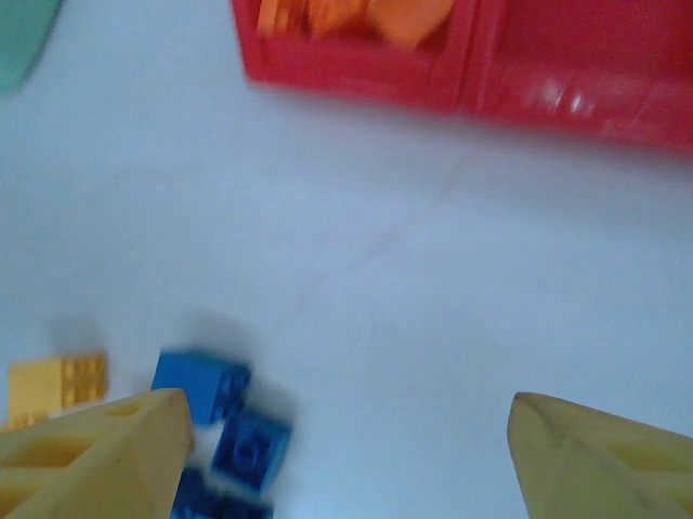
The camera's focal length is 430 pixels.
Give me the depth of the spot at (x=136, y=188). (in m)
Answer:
0.283 m
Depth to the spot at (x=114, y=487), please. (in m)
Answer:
0.066 m
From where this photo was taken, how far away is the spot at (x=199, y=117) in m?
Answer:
0.278 m
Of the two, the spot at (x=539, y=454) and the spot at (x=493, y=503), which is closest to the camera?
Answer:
The spot at (x=539, y=454)
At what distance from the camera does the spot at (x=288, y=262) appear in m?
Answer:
0.251 m
